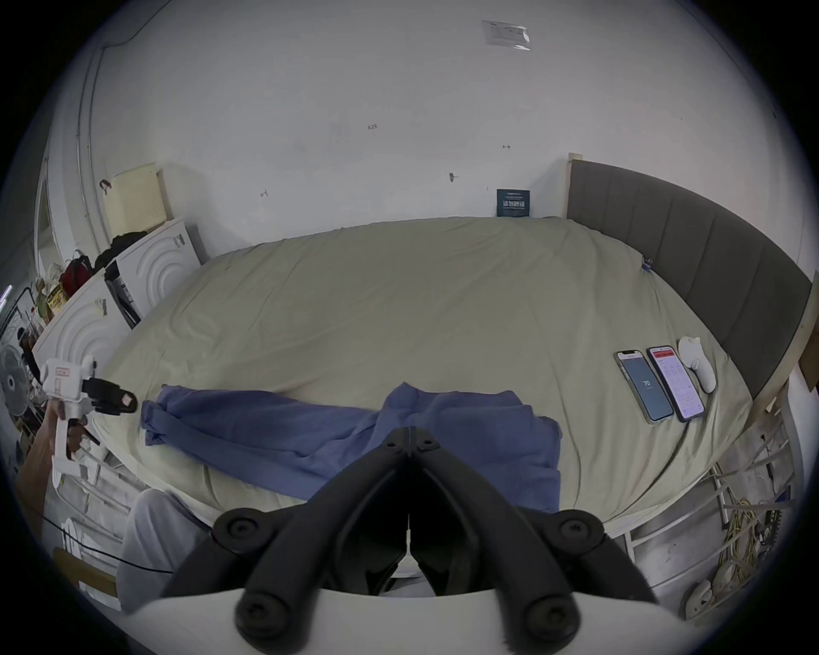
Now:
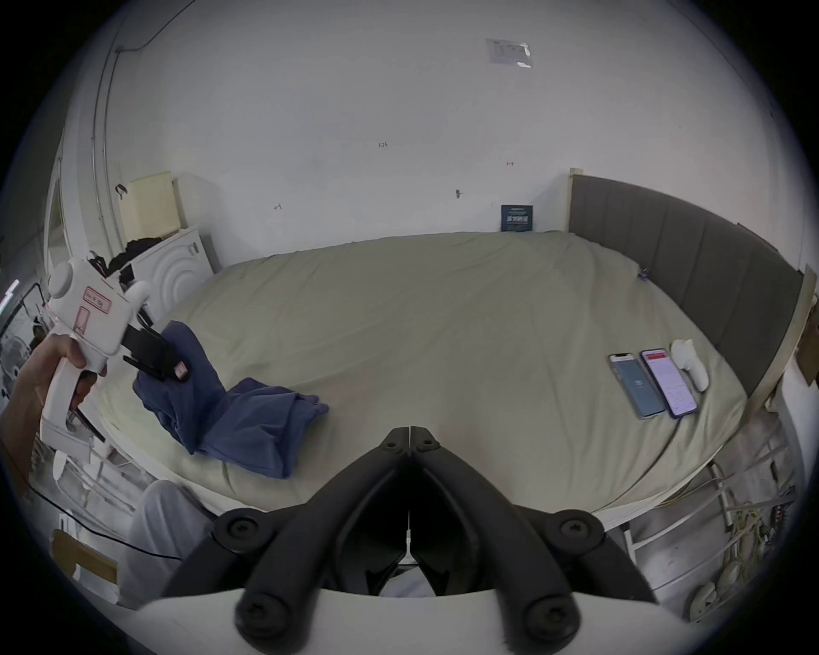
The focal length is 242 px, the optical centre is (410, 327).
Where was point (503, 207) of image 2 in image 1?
[499, 192]
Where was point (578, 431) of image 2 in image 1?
[585, 437]
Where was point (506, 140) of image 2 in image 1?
[502, 123]
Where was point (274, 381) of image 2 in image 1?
[257, 380]
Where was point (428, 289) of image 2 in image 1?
[420, 278]
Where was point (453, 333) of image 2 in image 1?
[449, 326]
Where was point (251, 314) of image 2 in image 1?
[234, 308]
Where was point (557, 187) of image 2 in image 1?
[556, 172]
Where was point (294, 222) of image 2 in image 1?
[282, 209]
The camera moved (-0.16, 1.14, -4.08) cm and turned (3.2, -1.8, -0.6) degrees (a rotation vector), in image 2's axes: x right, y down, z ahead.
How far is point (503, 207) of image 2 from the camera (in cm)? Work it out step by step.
Match in image 1: (499, 192)
Lens distortion: too large to triangulate
Depth: about 107.9 cm
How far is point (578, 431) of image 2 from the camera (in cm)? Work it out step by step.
Match in image 1: (585, 437)
Lens distortion: too large to triangulate
Depth: about 26.0 cm
